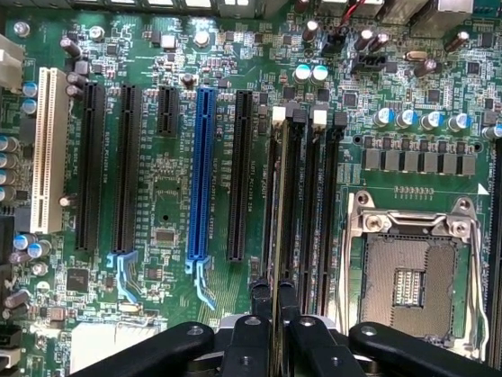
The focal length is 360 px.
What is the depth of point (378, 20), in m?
0.191
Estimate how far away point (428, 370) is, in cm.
8.5
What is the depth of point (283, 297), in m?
0.141
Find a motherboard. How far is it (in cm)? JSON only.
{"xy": [223, 154], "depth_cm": 19.4}
